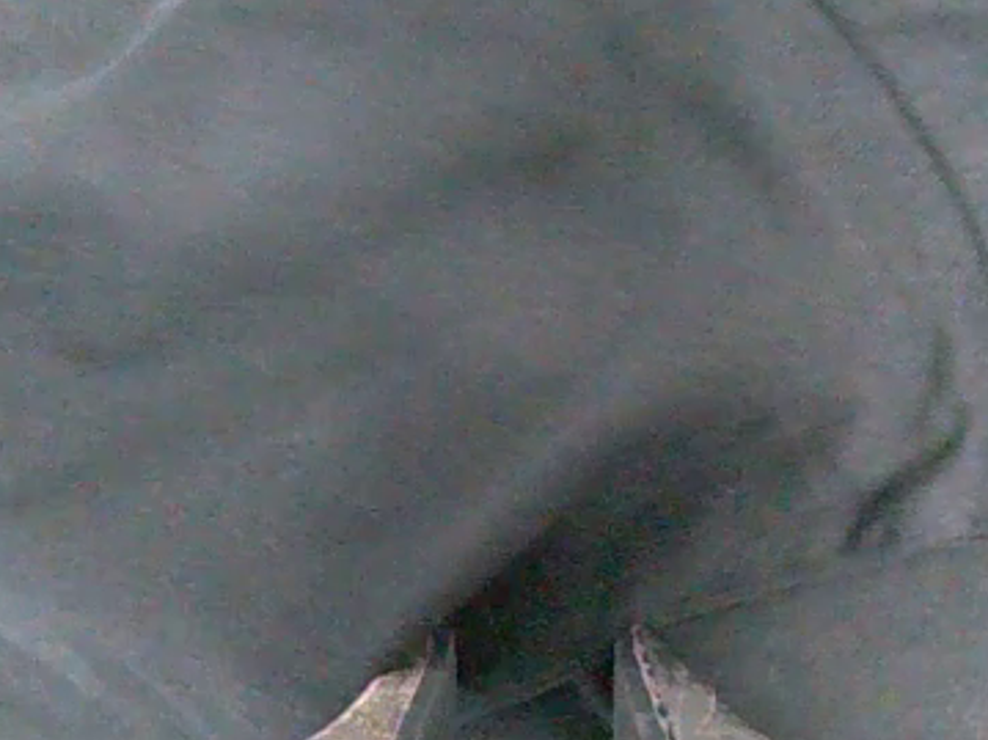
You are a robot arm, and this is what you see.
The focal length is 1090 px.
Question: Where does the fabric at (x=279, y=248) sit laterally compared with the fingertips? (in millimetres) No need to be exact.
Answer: left: 33

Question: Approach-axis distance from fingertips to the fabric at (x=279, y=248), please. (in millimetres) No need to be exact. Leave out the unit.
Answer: 42

